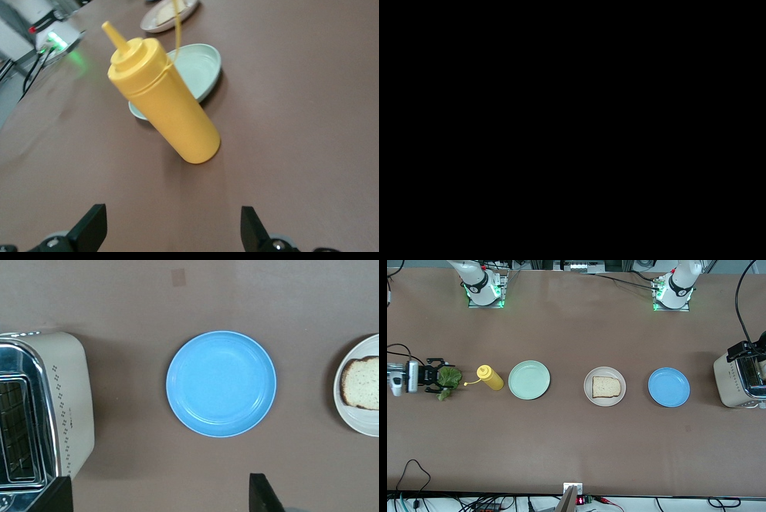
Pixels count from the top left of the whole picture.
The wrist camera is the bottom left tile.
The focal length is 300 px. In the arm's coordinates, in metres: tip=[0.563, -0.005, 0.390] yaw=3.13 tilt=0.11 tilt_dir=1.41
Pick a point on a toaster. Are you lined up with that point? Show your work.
Toaster: pixel (48, 404)
Spot straight below the gripper: (178, 362)
Offset right in the image ≈ -0.168 m
Offset up in the image ≈ -0.024 m
Image right, in the arm's axes = (cos(yaw), sin(yaw)) = (cos(3.13), sin(3.13)) = (-1.000, 0.012)
Image up, in the arm's axes = (-sin(yaw), cos(yaw)) = (-0.012, -1.000)
Move = offset right × image right + offset up × image up = -0.168 × (-1.000, 0.012) + (-0.024) × (-0.012, -1.000) = (0.168, 0.022) m
Target = tip + move = (0.563, -0.005) + (0.168, 0.022) = (0.731, 0.017) m
Length of the move = √(0.168² + 0.022²) = 0.169 m
Lined up (within 0.02 m)? 0.169 ≥ 0.02, so no
